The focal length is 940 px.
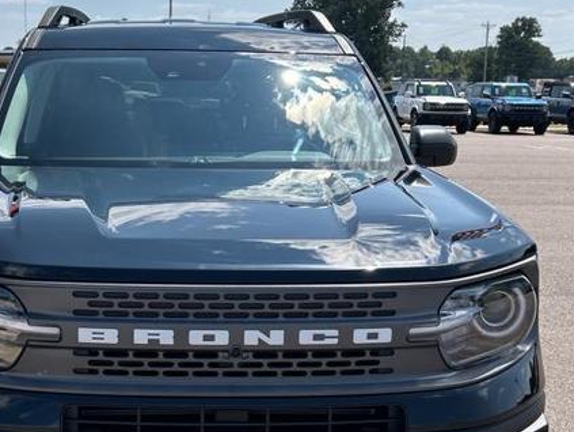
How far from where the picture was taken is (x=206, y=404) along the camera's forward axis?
2.33m

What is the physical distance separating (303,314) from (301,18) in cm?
313

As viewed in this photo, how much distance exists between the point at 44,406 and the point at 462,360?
3.67 feet

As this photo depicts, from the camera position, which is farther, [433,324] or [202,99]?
[202,99]

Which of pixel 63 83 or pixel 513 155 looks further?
pixel 513 155

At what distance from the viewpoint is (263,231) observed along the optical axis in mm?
2634

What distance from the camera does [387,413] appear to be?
2454mm

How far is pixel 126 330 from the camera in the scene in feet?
7.69

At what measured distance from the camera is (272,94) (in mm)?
4029

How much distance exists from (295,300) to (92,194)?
0.91m

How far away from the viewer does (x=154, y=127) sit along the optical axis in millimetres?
3771

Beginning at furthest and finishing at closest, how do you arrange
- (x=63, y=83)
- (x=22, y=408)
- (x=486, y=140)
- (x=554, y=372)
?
(x=486, y=140)
(x=554, y=372)
(x=63, y=83)
(x=22, y=408)

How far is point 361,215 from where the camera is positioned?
2891 millimetres

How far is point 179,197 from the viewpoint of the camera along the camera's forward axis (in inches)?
116

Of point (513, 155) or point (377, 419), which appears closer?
point (377, 419)

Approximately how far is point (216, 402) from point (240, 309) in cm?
24

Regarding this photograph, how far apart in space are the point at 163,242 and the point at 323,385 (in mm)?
564

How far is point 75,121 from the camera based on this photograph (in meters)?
3.75

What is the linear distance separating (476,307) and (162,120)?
5.56ft

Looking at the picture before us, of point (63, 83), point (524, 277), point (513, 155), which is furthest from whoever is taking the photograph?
point (513, 155)

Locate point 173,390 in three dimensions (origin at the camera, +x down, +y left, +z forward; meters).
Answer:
(0.44, 0.29, 2.33)

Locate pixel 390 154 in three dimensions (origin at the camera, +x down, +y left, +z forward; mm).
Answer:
(-247, -411, 3882)

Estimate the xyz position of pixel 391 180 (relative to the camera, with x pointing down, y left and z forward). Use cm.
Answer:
(-13, -37, 348)
